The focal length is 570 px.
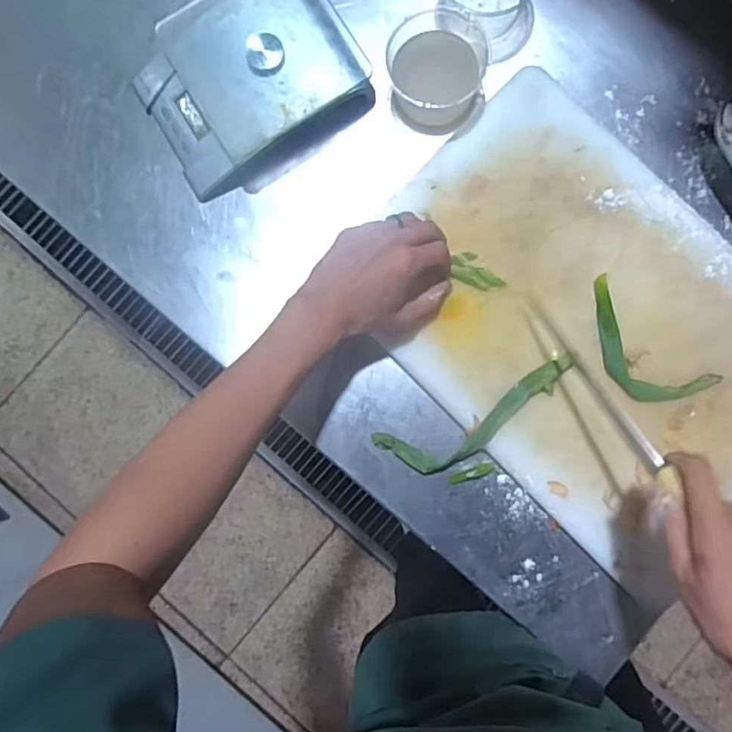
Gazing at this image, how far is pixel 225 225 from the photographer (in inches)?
21.98

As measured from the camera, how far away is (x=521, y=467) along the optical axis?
51.7cm

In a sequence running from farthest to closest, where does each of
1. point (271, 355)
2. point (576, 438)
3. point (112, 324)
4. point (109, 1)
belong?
point (112, 324)
point (109, 1)
point (576, 438)
point (271, 355)

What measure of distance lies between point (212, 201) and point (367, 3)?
24.5 cm

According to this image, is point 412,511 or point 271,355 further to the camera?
point 412,511

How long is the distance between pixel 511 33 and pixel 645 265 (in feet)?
0.871

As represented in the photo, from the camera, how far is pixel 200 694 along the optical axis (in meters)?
1.217

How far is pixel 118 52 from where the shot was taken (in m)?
0.568

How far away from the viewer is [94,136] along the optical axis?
22.41 inches

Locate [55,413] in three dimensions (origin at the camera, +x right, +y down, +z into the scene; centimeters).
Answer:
(-74.5, 11.3, 143.3)

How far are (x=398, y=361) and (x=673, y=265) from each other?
0.273m

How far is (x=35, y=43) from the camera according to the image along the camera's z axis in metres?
0.572

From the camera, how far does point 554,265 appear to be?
52.0cm

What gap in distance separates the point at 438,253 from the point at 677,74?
0.315 metres

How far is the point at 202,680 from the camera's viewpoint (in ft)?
4.107

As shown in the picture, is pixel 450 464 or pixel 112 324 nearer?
pixel 450 464

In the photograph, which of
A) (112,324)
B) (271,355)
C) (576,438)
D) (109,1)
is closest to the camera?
(271,355)

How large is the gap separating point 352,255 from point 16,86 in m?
0.396

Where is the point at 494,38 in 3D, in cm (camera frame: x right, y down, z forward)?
(12.8, -32.4, 54.3)

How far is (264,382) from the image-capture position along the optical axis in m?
0.409

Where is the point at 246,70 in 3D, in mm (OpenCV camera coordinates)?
(-107, -269, 514)

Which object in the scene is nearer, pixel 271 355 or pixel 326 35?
pixel 271 355

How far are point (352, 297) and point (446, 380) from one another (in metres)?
0.130
